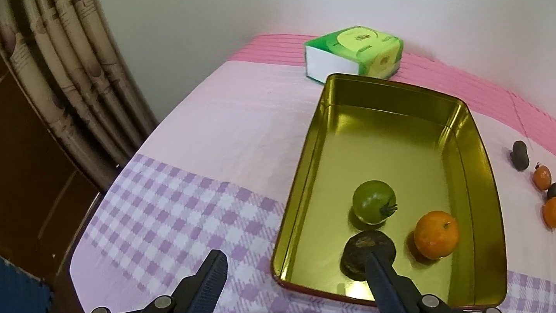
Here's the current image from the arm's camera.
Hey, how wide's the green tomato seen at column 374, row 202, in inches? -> 1.4
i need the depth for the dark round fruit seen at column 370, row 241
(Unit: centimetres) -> 17.1
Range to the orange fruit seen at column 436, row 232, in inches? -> 6.4
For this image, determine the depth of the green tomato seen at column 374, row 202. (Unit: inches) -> 7.2
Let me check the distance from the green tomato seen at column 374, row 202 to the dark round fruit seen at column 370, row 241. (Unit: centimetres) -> 3.1
